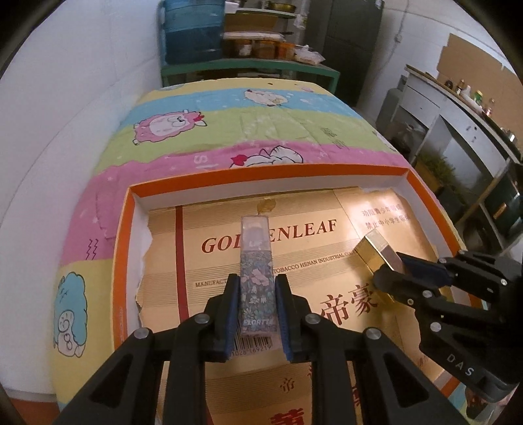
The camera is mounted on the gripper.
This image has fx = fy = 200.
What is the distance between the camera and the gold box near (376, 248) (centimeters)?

13.2 cm

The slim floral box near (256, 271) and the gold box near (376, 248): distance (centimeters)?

9.2 cm

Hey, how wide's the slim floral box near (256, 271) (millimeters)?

19 mm

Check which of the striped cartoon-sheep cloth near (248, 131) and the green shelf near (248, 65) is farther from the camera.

the green shelf

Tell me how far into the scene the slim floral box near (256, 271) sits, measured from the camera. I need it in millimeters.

113 mm

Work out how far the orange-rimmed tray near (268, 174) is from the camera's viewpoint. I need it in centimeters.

16.0 cm

